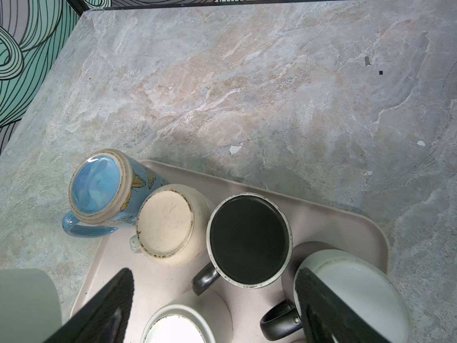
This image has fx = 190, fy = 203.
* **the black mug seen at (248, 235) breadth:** 7.6 centimeters
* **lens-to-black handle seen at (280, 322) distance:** 18.1 centimeters
